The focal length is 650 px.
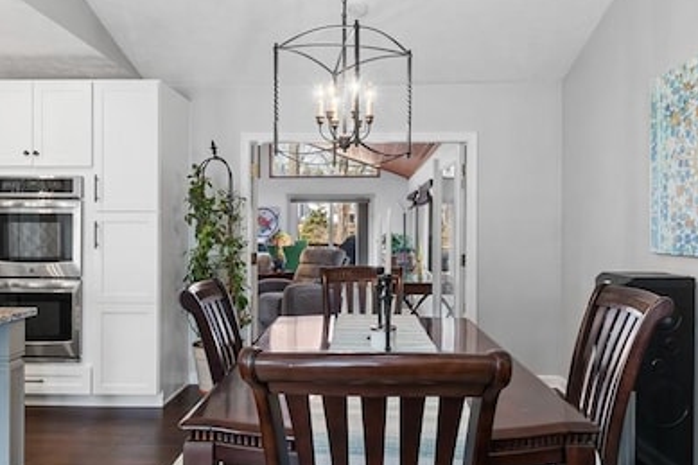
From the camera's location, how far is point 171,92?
452cm

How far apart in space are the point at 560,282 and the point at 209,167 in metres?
2.78

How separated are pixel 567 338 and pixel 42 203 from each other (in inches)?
145

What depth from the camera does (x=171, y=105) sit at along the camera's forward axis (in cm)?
451

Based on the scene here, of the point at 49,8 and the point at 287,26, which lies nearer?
the point at 49,8

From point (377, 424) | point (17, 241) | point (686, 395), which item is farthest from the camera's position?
point (17, 241)

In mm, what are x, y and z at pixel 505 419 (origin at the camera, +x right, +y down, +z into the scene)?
(388, 464, 1627)

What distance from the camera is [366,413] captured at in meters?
1.07

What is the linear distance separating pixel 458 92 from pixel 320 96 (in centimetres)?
268

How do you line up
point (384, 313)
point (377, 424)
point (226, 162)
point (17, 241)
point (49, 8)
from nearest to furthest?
point (377, 424), point (384, 313), point (49, 8), point (17, 241), point (226, 162)

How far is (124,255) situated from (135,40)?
144cm

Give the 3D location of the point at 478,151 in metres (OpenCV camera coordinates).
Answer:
(0.97, -0.61, 4.90)

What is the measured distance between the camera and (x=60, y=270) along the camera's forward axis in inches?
164

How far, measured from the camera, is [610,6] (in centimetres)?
398

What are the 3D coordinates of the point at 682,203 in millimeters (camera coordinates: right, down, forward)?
(1526, -131, 2995)

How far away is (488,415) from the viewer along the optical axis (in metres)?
1.06

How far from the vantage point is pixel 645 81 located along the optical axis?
349 cm

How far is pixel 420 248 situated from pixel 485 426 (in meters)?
6.90

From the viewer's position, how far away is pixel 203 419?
153 centimetres

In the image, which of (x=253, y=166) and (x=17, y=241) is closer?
(x=17, y=241)

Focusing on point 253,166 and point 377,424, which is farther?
point 253,166

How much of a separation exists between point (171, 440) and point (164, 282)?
3.72 ft

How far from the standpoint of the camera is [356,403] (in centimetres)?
187
